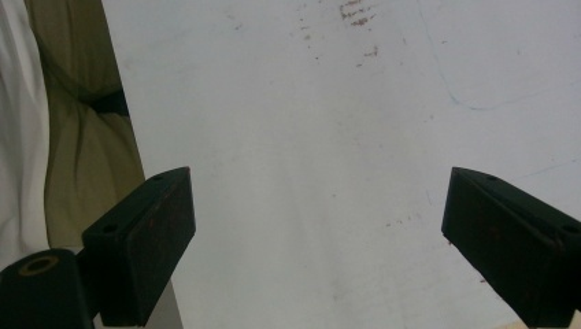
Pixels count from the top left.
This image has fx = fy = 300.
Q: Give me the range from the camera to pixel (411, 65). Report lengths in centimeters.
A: 28.9
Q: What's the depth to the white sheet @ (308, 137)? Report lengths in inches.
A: 11.1
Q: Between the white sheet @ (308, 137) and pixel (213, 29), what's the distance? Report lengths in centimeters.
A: 14.2
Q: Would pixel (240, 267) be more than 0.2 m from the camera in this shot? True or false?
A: True
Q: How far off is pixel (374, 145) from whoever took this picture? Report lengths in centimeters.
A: 28.2
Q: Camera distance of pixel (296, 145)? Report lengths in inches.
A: 11.1
